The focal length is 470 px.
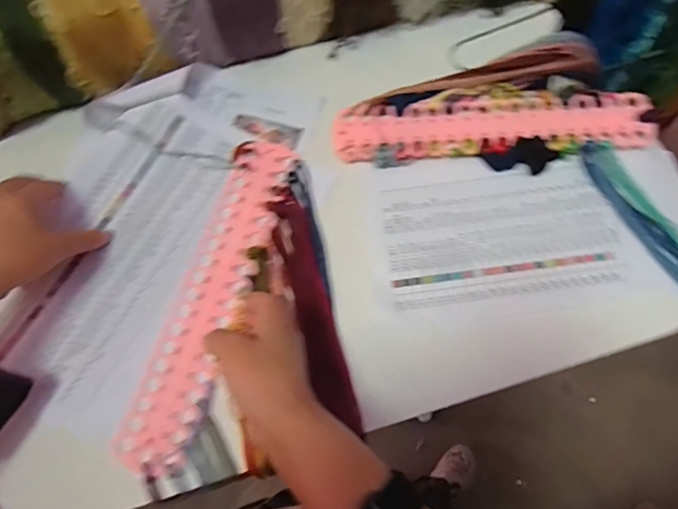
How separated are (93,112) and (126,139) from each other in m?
0.042

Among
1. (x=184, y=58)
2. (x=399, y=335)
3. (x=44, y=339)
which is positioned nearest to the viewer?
(x=399, y=335)

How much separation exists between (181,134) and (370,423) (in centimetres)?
32.7

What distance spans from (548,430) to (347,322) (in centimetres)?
101.4

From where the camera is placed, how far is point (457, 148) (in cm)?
42.8

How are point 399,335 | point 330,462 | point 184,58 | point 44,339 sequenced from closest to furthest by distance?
1. point 330,462
2. point 399,335
3. point 44,339
4. point 184,58

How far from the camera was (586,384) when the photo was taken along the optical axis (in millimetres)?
1146

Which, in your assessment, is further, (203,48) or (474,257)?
(203,48)

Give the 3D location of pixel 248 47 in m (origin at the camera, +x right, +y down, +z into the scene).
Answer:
(-0.087, -0.208, 0.497)

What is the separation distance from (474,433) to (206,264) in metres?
1.012

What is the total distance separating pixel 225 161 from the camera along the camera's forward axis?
1.537 feet

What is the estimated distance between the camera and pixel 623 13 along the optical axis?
527mm

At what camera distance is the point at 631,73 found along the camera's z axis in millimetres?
643

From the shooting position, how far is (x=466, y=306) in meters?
0.381

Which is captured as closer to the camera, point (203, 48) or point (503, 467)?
point (203, 48)

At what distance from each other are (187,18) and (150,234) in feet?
0.643

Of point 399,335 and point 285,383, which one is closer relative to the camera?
point 285,383

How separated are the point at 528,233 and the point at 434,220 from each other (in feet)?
0.275

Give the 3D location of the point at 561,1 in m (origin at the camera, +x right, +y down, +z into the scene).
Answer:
(0.235, -0.265, 0.471)

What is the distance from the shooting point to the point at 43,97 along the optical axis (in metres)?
0.491

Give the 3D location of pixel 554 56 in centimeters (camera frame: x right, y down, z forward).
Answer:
(20.6, -18.9, 42.6)

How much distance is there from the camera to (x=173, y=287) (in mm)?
428

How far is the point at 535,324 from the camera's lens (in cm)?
36.6
